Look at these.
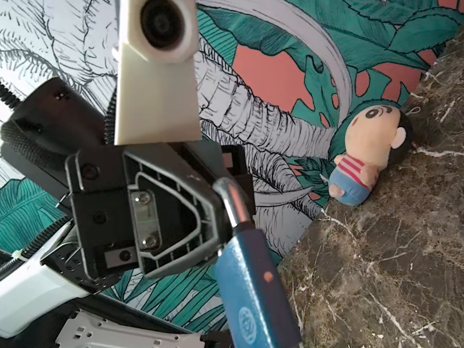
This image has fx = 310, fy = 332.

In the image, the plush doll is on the right.
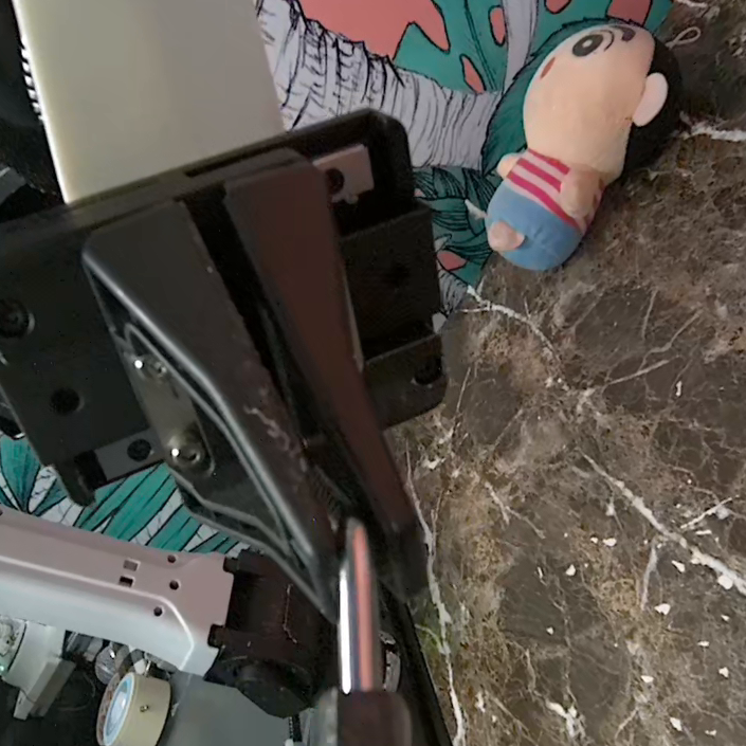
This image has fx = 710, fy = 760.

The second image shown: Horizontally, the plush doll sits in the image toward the right.
